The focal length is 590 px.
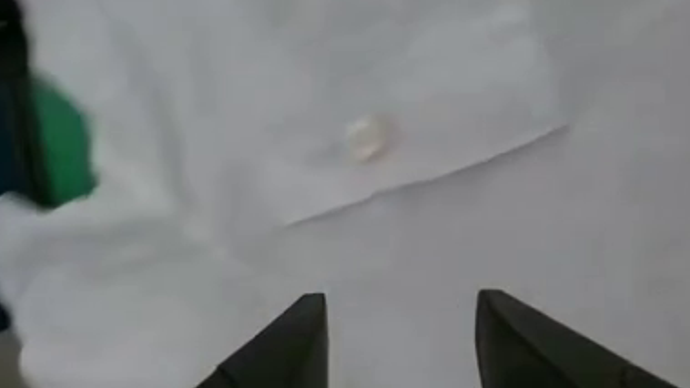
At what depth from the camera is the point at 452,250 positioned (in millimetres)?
247

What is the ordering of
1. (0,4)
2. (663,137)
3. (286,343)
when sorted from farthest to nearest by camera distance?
(0,4) > (663,137) > (286,343)

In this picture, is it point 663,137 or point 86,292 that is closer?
point 663,137

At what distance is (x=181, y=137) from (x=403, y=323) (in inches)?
5.56

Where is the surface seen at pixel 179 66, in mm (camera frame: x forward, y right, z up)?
(290, -81, 62)

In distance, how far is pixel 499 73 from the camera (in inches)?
9.23

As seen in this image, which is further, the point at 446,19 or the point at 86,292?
the point at 86,292

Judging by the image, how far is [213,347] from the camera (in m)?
0.306

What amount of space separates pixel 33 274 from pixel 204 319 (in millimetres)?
116

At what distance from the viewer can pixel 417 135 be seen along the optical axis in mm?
248

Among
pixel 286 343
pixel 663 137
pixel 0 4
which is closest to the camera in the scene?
pixel 286 343

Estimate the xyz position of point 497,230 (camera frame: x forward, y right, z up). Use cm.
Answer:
(23.9, 6.2, -1.5)

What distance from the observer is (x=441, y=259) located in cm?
24.9

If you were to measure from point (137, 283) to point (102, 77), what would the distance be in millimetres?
110

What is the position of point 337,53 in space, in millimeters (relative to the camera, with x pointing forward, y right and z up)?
(260, -3, 60)

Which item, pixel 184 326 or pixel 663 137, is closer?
pixel 663 137

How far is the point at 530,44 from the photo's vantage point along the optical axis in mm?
230

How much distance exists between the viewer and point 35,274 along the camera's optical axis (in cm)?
34.0

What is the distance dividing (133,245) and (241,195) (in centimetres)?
7.4

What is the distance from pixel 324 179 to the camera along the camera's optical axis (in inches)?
10.43

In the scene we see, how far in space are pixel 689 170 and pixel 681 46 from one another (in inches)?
1.74

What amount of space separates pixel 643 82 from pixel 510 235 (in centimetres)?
7.4

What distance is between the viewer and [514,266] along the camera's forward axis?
0.776 ft
